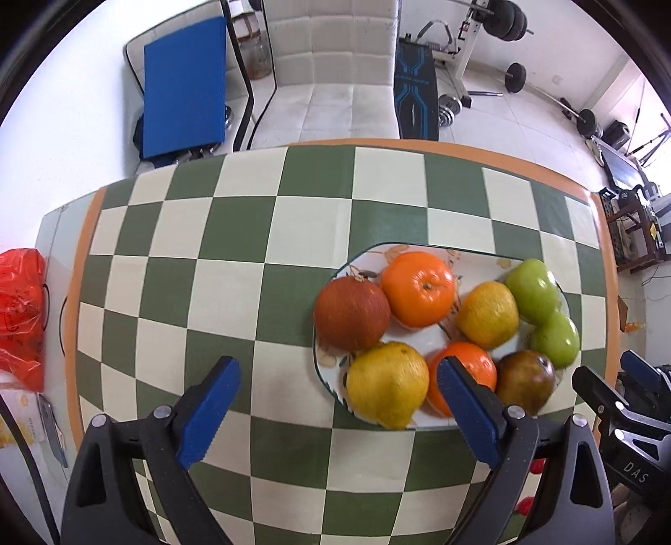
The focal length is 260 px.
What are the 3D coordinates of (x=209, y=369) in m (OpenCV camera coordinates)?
(-0.127, 0.085, 0.223)

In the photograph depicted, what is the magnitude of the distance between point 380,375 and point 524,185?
30.3cm

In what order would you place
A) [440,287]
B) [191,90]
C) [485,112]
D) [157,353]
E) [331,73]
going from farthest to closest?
1. [485,112]
2. [331,73]
3. [191,90]
4. [157,353]
5. [440,287]

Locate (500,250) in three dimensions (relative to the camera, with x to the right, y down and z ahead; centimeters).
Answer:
(17.7, -3.6, 23.8)

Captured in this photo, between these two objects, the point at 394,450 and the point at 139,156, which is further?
the point at 139,156

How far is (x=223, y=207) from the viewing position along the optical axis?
10.04 inches

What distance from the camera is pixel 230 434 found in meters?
0.21

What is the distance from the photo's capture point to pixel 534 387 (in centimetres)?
14.4

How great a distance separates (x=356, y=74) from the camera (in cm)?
62.6

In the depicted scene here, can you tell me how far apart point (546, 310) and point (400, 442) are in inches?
7.17

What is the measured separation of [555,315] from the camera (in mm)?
177

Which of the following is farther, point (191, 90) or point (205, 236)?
point (191, 90)

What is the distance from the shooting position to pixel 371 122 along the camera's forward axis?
2.043 feet

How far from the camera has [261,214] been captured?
0.826 feet

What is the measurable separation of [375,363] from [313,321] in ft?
0.27

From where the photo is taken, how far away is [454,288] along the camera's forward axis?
188 mm
